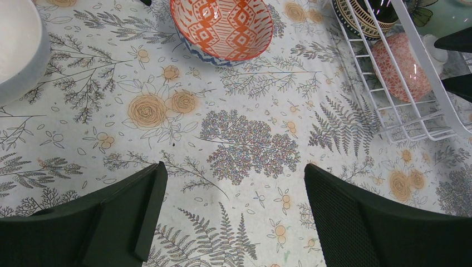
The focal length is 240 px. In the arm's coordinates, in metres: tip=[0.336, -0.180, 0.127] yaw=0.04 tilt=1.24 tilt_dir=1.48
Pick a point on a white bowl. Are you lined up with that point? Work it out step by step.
White bowl: pixel (25, 54)
Spot straight below the gripper: (196, 188)
Offset right in the picture ≈ -0.149 m
Offset up in the picture ≈ 0.085 m
Picture right, in the arm's axes = (cos(yaw), sin(yaw)) = (cos(0.04), sin(0.04)) = (0.999, 0.040)
Picture up, in the arm's axes = (-sin(yaw), cos(yaw)) = (-0.040, 0.999)
Move = offset right × picture right + offset up × picture up = -0.149 × (0.999, 0.040) + 0.085 × (-0.040, 0.999) = (-0.152, 0.079) m
New position = tip + move = (0.336, -0.180) + (-0.152, 0.079) = (0.184, -0.101) m
Distance to move = √((-0.152)² + 0.079²) = 0.171 m
Lined up (within 0.02 m)? 0.171 ≥ 0.02, so no
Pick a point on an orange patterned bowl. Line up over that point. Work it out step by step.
Orange patterned bowl: pixel (226, 26)
Spot straight below the gripper: (196, 188)
Offset right in the picture ≈ 0.022 m
Offset up in the picture ≈ 0.206 m
Picture right, in the arm's axes = (cos(yaw), sin(yaw)) = (cos(0.04), sin(0.04)) = (0.999, 0.040)
Picture up, in the arm's axes = (-sin(yaw), cos(yaw)) = (-0.040, 0.999)
Move = offset right × picture right + offset up × picture up = 0.022 × (0.999, 0.040) + 0.206 × (-0.040, 0.999) = (0.014, 0.207) m
New position = tip + move = (0.336, -0.180) + (0.014, 0.207) = (0.350, 0.027) m
Distance to move = √(0.014² + 0.207²) = 0.207 m
Lined up before the move (within 0.02 m)? 0.207 ≥ 0.02, so no
